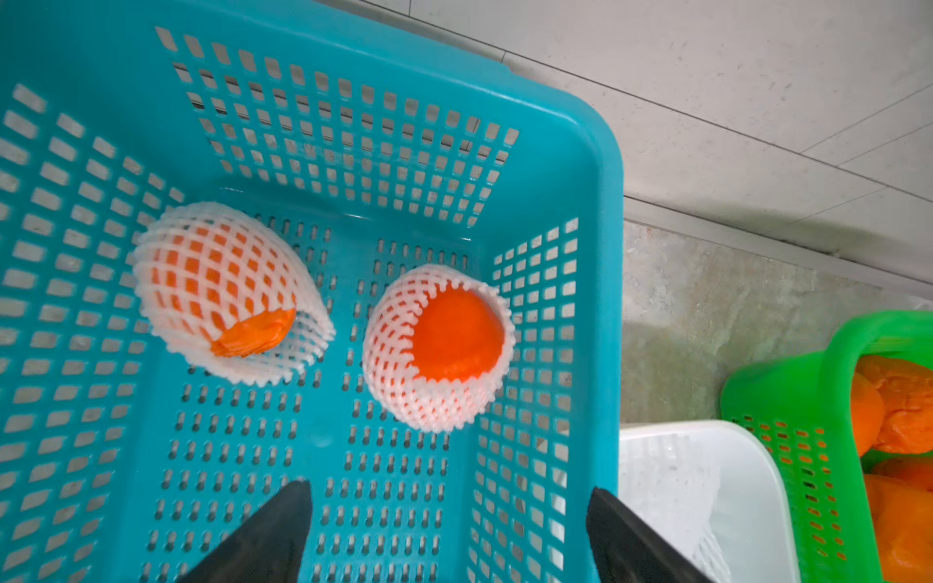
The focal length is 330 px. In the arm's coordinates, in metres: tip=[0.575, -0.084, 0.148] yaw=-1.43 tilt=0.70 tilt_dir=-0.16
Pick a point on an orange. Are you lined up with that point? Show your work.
Orange: pixel (458, 336)
Going straight down, the gripper lands at: (408, 426)
Error right in the image ≈ 0.013 m
Error up in the image ≈ 0.047 m
Image right, in the arm's axes = (cos(yaw), sin(yaw)) = (cos(-1.43), sin(-1.43)) = (0.140, -0.990)
Image up, in the arm's axes = (-sin(yaw), cos(yaw)) = (0.990, 0.140)
Move = error right × image right + error up × image up = 0.013 × (0.140, -0.990) + 0.047 × (0.990, 0.140) = (0.048, -0.006) m
Goal = tip + move = (0.575, -0.084) + (0.048, -0.006) = (0.623, -0.090) m
Length of the move = √(0.048² + (-0.006)²) = 0.048 m
Lined up (within 0.02 m)? 0.048 ≥ 0.02, so no
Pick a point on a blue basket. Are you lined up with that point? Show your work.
Blue basket: pixel (403, 156)
Going straight down, the gripper lands at: (408, 426)
Error right in the image ≈ -0.013 m
Error up in the image ≈ 0.144 m
Image right, in the arm's axes = (cos(yaw), sin(yaw)) = (cos(-1.43), sin(-1.43)) = (0.140, -0.990)
Image up, in the arm's axes = (-sin(yaw), cos(yaw)) = (0.990, 0.140)
Move = error right × image right + error up × image up = -0.013 × (0.140, -0.990) + 0.144 × (0.990, 0.140) = (0.141, 0.033) m
Goal = tip + move = (0.575, -0.084) + (0.141, 0.033) = (0.716, -0.051) m
Length of the move = √(0.141² + 0.033²) = 0.145 m
Lined up (within 0.02 m)? 0.145 ≥ 0.02, so no
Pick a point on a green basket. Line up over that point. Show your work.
Green basket: pixel (785, 399)
Going straight down, the gripper lands at: (408, 426)
Error right in the image ≈ 0.251 m
Error up in the image ≈ 0.015 m
Image right, in the arm's axes = (cos(yaw), sin(yaw)) = (cos(-1.43), sin(-1.43)) = (0.140, -0.990)
Image up, in the arm's axes = (-sin(yaw), cos(yaw)) = (0.990, 0.140)
Move = error right × image right + error up × image up = 0.251 × (0.140, -0.990) + 0.015 × (0.990, 0.140) = (0.050, -0.246) m
Goal = tip + move = (0.575, -0.084) + (0.050, -0.246) = (0.625, -0.330) m
Length of the move = √(0.050² + (-0.246)²) = 0.251 m
Lined up to begin with (within 0.02 m)? 0.251 ≥ 0.02, so no
